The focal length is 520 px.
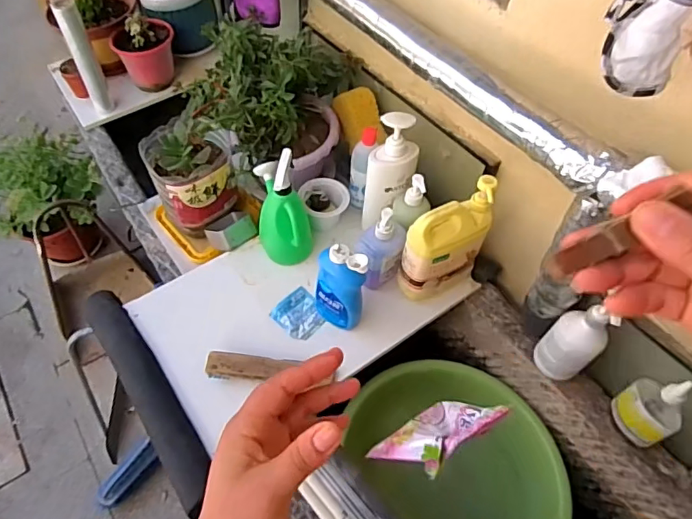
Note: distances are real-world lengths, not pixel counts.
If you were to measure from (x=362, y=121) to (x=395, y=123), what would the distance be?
0.137 meters

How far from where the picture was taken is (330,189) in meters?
1.066

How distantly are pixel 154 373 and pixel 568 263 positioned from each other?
29.22 inches

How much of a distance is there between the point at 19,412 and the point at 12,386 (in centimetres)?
9.2

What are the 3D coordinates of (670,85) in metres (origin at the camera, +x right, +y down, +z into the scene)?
(0.378, -0.206, 0.629)

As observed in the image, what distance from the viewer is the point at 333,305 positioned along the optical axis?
2.982 feet

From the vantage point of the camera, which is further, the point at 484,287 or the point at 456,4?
the point at 484,287

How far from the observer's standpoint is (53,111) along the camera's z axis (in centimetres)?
217.3

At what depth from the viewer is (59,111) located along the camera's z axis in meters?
2.177

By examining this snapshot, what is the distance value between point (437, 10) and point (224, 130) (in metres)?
0.446

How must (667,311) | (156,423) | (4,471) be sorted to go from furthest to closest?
(4,471) > (156,423) > (667,311)

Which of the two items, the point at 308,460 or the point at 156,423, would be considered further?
the point at 156,423

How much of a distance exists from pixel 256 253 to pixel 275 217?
0.121m

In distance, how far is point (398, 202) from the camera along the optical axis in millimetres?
981

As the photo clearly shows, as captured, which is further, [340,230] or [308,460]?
[340,230]

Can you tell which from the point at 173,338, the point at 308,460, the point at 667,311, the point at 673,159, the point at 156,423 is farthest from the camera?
the point at 173,338

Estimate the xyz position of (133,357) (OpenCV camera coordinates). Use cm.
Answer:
(-35.8, 16.1, 85.4)

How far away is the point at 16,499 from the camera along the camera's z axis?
1.303m

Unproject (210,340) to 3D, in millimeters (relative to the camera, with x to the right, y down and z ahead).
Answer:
(-239, 139, 897)

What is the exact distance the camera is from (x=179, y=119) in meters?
1.034

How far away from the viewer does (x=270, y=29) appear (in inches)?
44.71

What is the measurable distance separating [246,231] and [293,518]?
0.523m

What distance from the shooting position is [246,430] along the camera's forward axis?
13.57 inches
